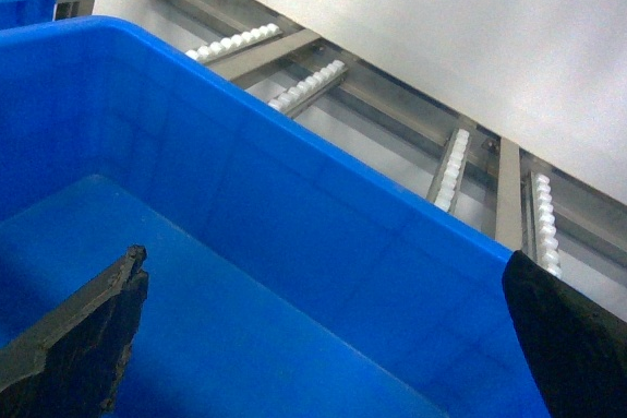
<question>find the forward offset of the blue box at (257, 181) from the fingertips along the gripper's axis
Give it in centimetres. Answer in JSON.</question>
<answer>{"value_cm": 20.8}</answer>
